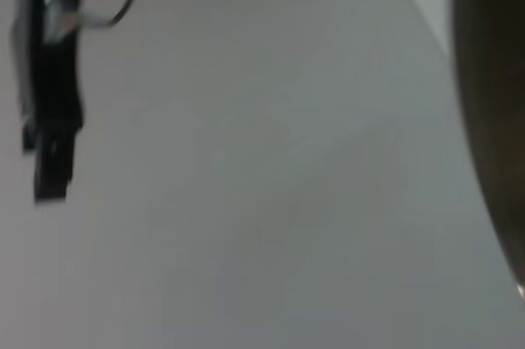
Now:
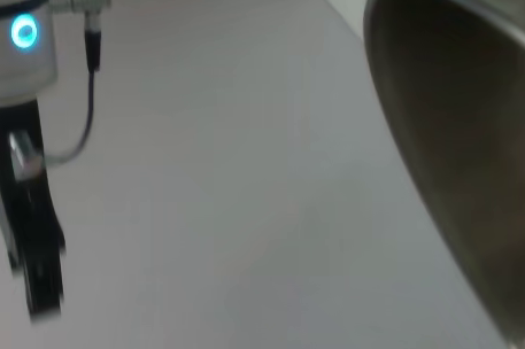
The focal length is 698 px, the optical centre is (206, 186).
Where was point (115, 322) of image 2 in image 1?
[120, 250]
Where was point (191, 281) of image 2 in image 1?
[200, 219]
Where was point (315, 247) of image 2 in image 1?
[329, 199]
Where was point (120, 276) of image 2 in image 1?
[129, 205]
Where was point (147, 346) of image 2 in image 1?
[149, 277]
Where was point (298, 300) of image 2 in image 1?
[305, 249]
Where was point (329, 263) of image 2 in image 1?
[341, 216]
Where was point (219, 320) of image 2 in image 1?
[224, 260]
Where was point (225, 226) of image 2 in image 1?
[240, 169]
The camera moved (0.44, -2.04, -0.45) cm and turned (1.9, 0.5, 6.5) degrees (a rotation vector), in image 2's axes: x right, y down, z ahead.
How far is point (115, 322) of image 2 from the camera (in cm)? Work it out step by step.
Same point in image 1: (120, 250)
Lens distortion: small
Corrected for the turn = (120, 250) rotated by (-1.9, -0.5, -6.5) degrees = (123, 283)
Parallax in y = 283 − 322 = -39 px
Pixels from centre = 283 − 186 = 97 px
Depth = (focal length × move down − pixels from centre × move ahead) ÷ parallax = (698 × (-2.04) − 97 × (-0.45)) ÷ (-39) = (-1423.92 − (-43.65)) ÷ (-39) = -1380.27 ÷ (-39) = 35.4 cm
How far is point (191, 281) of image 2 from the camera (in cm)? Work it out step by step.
Same point in image 1: (200, 219)
Lens distortion: small
Corrected for the turn = (200, 219) rotated by (-1.9, -0.5, -6.5) degrees = (199, 243)
Parallax in y = 243 − 281 = -38 px
Pixels from centre = 243 − 186 = 57 px
Depth = (focal length × move down − pixels from centre × move ahead) ÷ parallax = (698 × (-2.04) − 57 × (-0.45)) ÷ (-38) = (-1423.92 − (-25.65)) ÷ (-38) = -1398.27 ÷ (-38) = 36.8 cm
